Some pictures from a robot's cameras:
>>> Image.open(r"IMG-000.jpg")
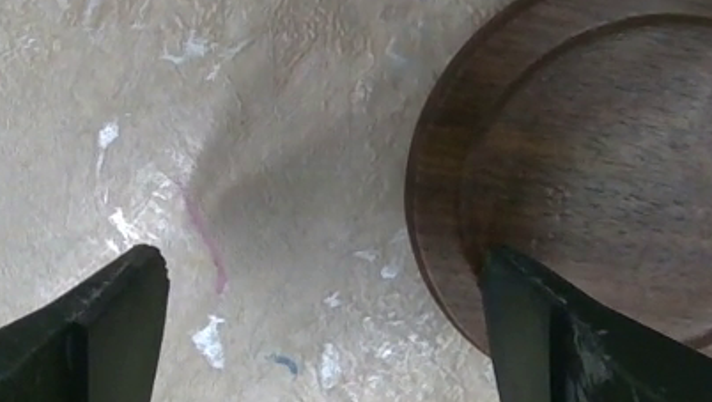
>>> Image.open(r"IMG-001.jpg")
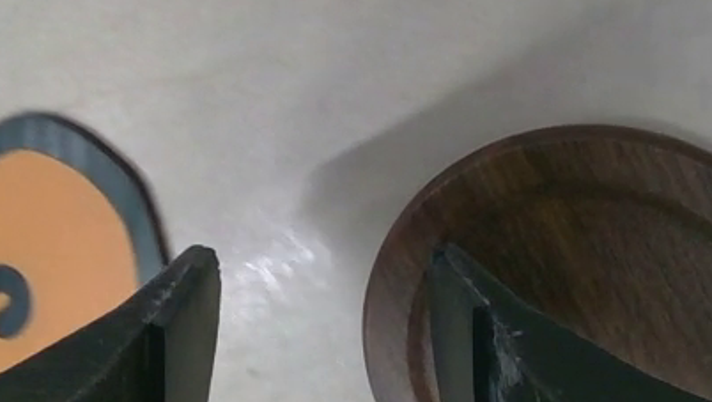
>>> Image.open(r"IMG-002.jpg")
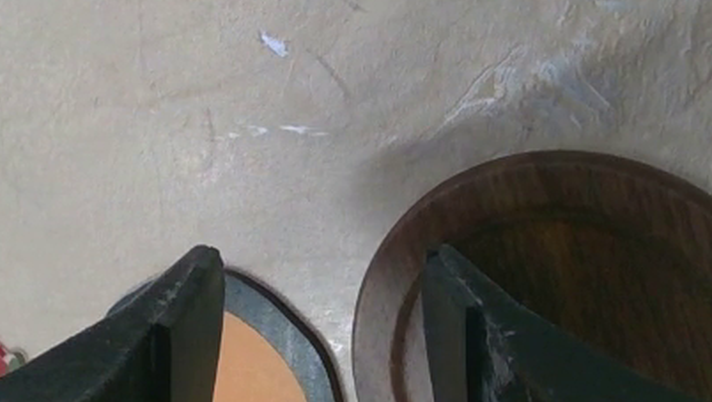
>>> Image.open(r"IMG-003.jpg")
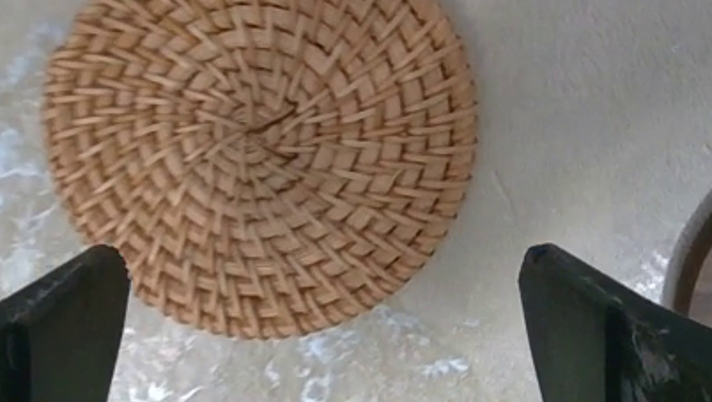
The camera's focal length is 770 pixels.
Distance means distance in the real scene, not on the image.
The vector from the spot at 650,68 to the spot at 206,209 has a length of 106mm.
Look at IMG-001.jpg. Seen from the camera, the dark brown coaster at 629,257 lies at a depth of 138mm.
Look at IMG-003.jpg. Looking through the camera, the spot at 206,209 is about 181mm away.
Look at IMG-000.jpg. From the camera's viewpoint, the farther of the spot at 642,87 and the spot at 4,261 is the spot at 4,261.
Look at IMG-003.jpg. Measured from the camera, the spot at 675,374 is 87mm away.
